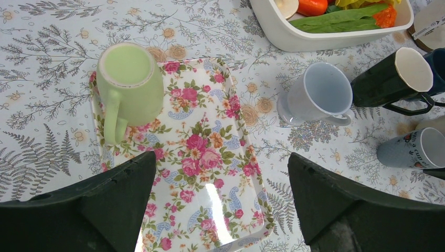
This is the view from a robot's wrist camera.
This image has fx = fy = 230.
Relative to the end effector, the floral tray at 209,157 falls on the left.
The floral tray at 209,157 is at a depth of 35 cm.
